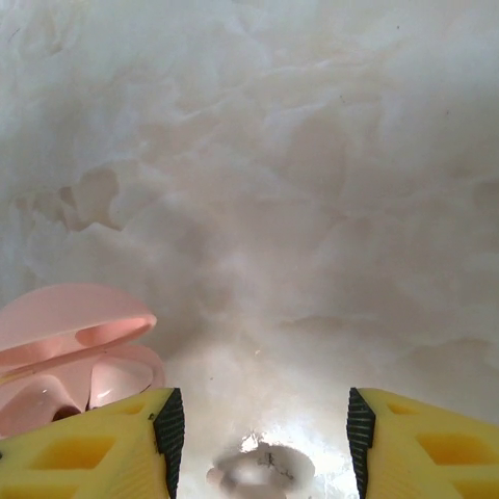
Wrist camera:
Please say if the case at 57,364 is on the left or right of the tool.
left
